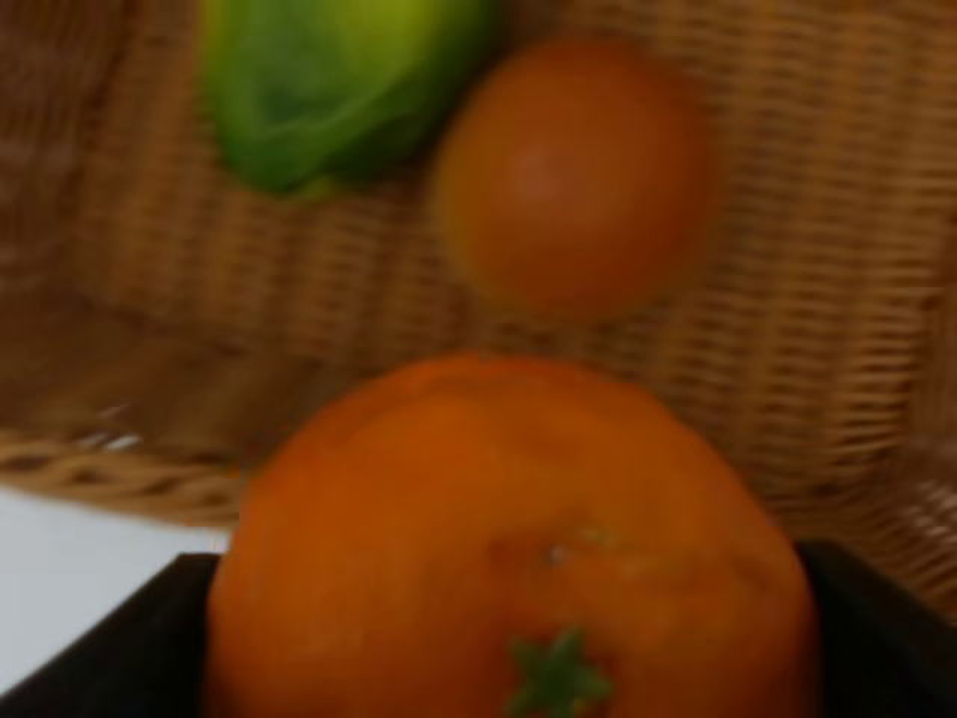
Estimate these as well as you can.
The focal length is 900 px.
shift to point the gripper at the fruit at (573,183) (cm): right by 1.6 and up by 3.7
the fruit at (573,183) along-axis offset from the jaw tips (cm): 9.3
